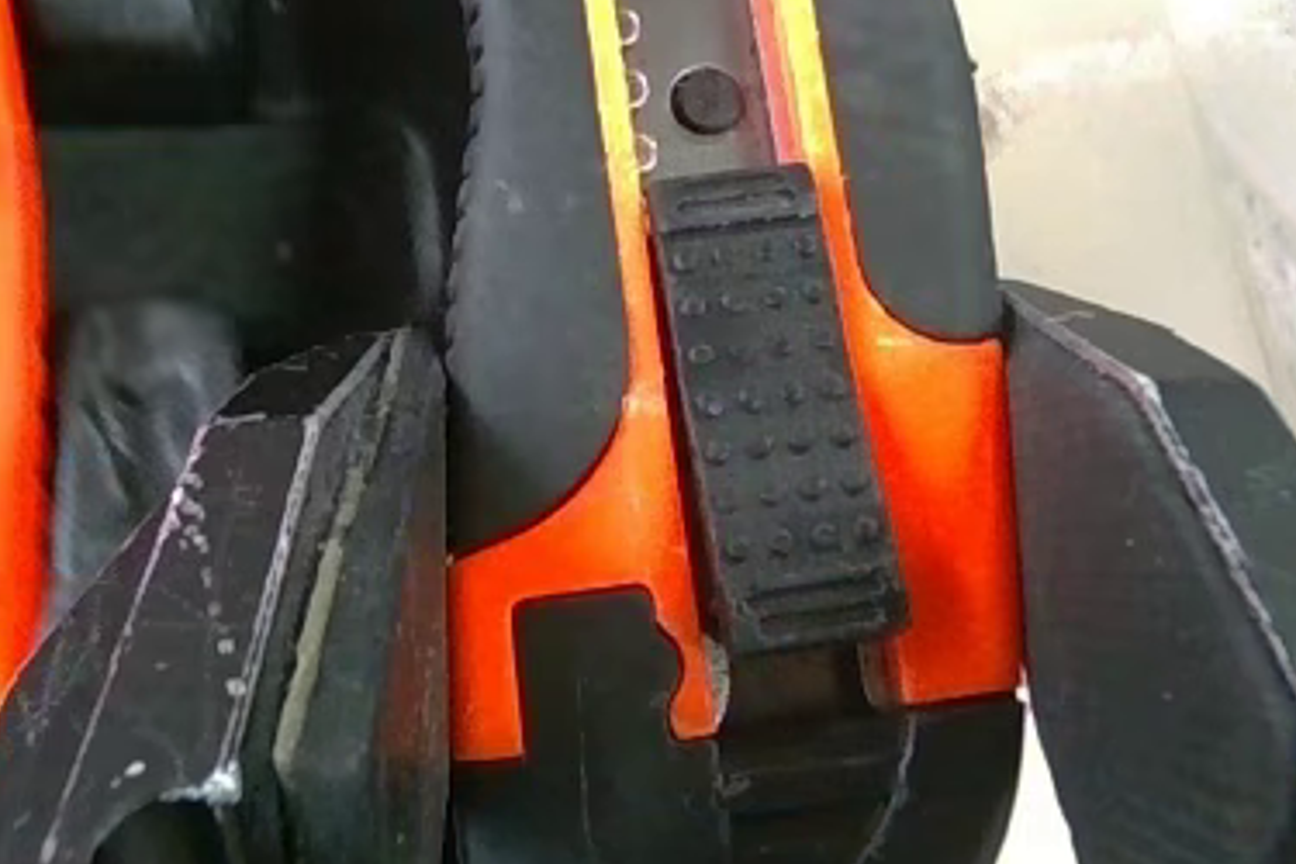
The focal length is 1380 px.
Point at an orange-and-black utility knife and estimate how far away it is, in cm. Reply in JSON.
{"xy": [741, 582], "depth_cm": 8.9}
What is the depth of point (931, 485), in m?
0.094
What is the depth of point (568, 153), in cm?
10.0
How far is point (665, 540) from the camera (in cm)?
9.2
